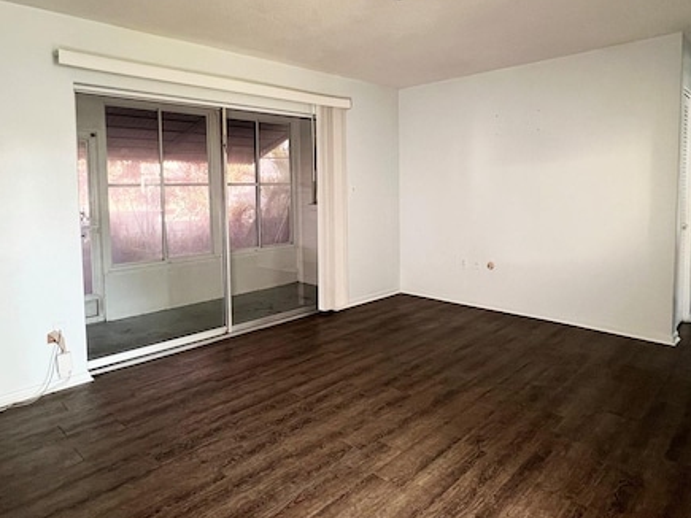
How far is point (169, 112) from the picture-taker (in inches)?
177

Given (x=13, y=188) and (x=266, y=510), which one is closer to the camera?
(x=266, y=510)

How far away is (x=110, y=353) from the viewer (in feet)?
11.8

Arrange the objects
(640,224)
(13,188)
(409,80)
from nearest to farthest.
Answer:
(13,188), (640,224), (409,80)

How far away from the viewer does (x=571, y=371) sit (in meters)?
3.38

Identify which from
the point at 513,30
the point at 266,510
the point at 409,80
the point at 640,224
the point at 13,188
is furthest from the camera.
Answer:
the point at 409,80

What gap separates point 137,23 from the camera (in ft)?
9.38

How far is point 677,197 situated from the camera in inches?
143

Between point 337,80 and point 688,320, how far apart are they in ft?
14.2

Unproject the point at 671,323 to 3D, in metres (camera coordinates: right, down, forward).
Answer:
(2.71, 0.51, 3.83)

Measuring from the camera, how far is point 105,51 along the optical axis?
9.48 feet

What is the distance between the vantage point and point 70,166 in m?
2.85

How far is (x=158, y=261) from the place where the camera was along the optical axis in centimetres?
487

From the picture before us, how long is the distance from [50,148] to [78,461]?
1950 millimetres

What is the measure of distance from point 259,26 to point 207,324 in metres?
2.90

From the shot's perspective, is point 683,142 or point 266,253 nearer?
point 683,142

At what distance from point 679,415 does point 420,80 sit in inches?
150

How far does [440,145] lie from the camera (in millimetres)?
5074

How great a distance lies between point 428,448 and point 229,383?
4.79ft

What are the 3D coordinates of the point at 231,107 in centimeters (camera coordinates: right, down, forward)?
(-107, -141, 378)

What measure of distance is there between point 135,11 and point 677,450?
4094 mm

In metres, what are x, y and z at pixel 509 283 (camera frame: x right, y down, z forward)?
(1.74, 0.23, 4.77)

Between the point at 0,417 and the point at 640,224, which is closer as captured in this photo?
the point at 0,417
